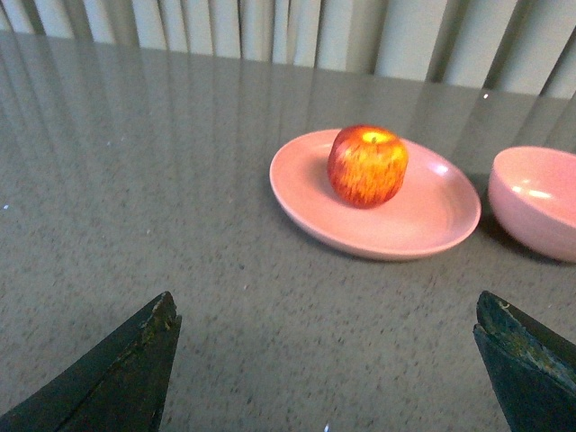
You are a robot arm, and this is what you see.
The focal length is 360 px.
**How much farther forward along the tool axis is the bowl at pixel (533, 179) than the fingertips (inches)?**
10.2

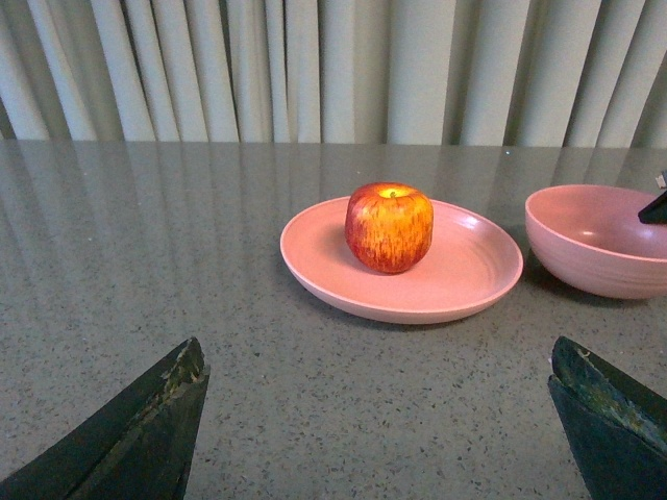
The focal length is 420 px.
**How much farther forward along the tool axis is the plate at pixel (471, 266) than the fingertips (inches)?**
8.6

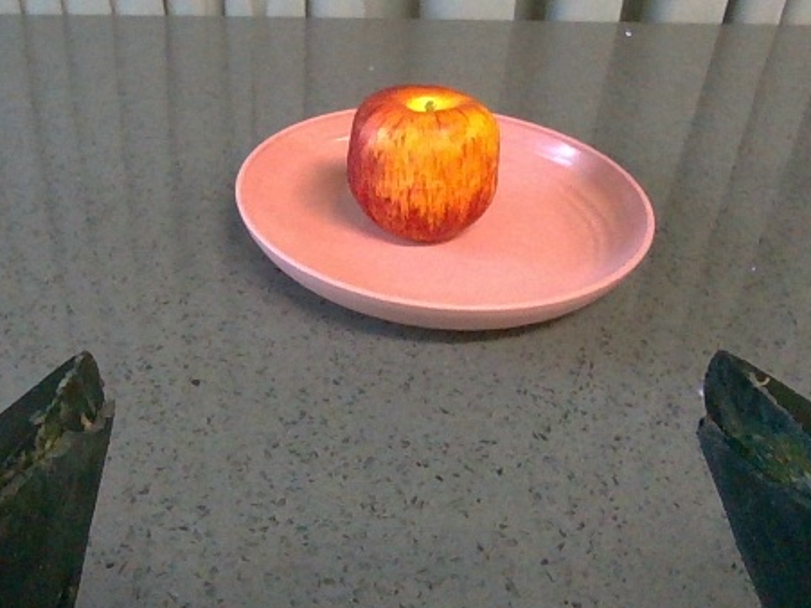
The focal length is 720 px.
**How much farther forward along the tool axis is the plate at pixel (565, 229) than the fingertips (inches)?**
8.6

